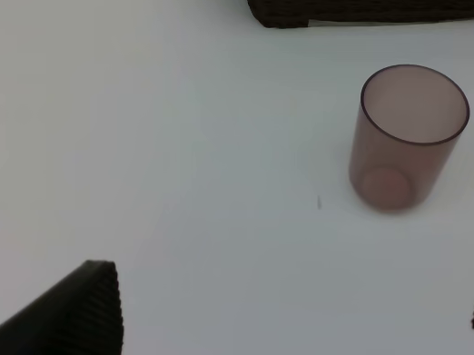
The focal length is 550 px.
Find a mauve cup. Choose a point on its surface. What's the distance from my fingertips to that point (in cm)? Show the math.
Where the fingertips would meet: pixel (298, 275), depth ~ 12.4 cm
Mauve cup: pixel (415, 112), depth ~ 38.9 cm
Ahead = object depth - fingertip depth = 38.9 - 12.4 = 26.5 cm
Right of the fingertips ~ 9.0 cm
Down from the fingertips ~ -5.0 cm
Straight-line distance = sqrt(ahead**2 + right**2 + down**2) = sqrt(26.5**2 + 9.0**2 + (-5.0)**2) = 28.4 cm
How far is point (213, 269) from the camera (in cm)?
37.7
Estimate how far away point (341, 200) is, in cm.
41.6
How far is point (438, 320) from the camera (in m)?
0.36
